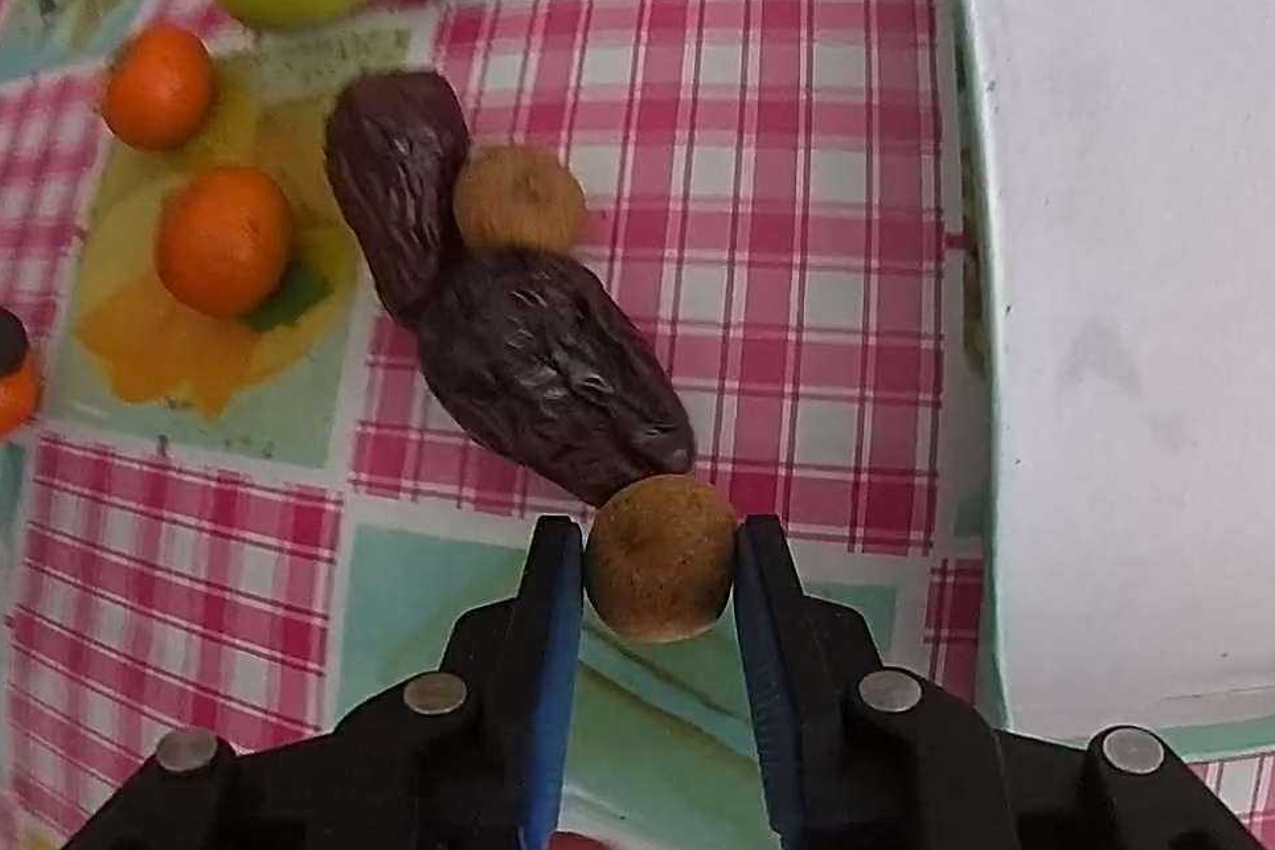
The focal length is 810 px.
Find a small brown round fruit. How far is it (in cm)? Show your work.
Location: (663, 536)
Edge pixels: (653, 642), (666, 474)
Span in pixels = sqrt((666 - 653)**2 + (642 - 474)**2) = 169 px
Actual span ~ 2.5 cm
Distance from the camera = focal length * actual span / span in pixels = 810 * 2.5 / 169 = 12.0 cm
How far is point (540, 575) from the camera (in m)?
0.10
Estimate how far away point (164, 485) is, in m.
0.18
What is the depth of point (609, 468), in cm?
13.9
